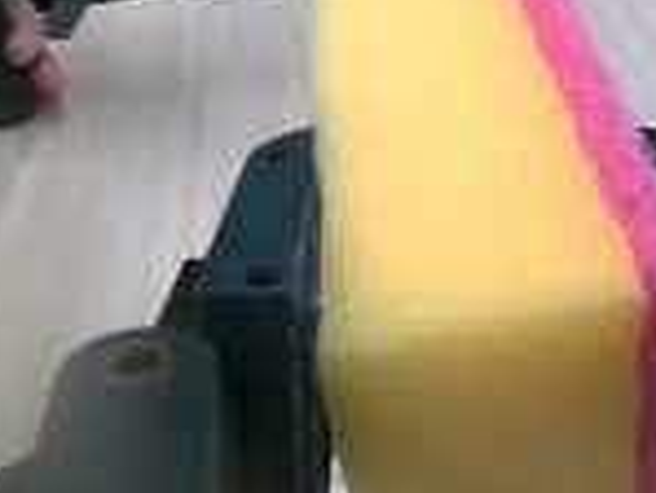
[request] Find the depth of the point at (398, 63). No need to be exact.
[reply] 9 cm.
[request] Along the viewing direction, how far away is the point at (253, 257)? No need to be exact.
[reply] 8 cm.
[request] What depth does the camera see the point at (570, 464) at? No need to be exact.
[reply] 7 cm.
